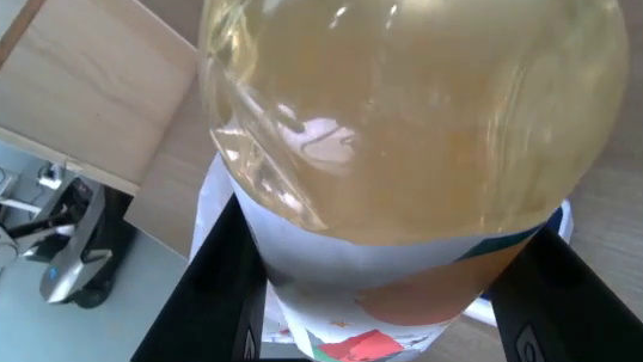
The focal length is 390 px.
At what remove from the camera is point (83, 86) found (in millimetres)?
625

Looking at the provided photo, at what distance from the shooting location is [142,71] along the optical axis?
680 millimetres

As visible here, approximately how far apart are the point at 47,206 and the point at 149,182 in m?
1.400

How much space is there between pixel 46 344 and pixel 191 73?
1812mm

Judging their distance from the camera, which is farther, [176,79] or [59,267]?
[59,267]

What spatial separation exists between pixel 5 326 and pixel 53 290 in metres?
0.800

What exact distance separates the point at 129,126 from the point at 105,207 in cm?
111.6

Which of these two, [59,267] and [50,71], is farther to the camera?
[59,267]

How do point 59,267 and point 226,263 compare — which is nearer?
point 226,263

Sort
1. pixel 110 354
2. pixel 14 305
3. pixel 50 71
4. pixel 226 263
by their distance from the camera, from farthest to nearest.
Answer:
pixel 14 305, pixel 110 354, pixel 50 71, pixel 226 263

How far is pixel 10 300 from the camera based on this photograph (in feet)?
7.097

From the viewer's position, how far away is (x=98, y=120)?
0.657 meters

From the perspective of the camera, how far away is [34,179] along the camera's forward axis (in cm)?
216.7

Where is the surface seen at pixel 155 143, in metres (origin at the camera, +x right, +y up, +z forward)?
(-0.309, 0.069, 0.737)

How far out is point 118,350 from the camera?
1598 millimetres

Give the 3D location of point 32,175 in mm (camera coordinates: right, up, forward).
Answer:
(-1615, 32, 2210)

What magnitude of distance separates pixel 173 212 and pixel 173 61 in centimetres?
28.1

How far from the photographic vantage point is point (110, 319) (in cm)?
169.8

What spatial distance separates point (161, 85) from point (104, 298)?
143.5 cm

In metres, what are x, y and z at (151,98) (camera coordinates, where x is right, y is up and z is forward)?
(-0.304, 0.147, 0.706)

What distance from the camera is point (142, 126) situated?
2.333ft

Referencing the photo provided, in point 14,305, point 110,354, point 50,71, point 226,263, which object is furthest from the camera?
point 14,305

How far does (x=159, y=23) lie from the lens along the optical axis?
0.668m
